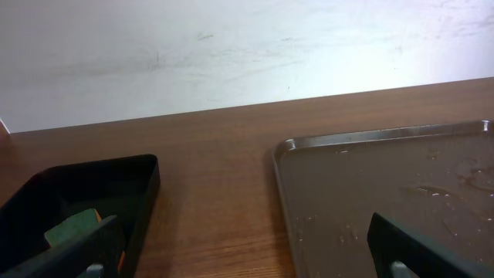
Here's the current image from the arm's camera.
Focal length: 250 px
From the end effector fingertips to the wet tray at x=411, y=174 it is 34.6 cm.
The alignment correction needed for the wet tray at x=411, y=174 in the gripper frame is 23.1 cm right and 12.6 cm down.
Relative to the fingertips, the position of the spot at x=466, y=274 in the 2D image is lower.
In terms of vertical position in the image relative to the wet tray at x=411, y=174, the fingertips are further down.
